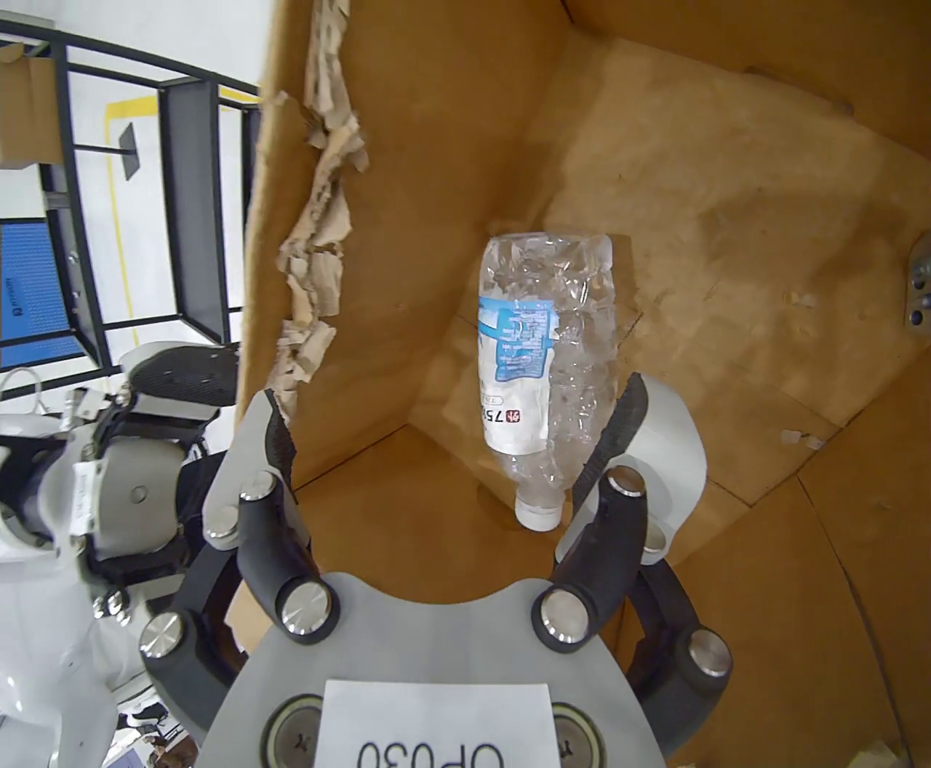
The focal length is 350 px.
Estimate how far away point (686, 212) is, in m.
0.170
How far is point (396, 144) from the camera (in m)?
0.129
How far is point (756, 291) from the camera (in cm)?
16.2
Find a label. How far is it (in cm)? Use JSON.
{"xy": [373, 724], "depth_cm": 4.4}
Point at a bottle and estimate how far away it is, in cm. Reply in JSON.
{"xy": [548, 334], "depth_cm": 18.2}
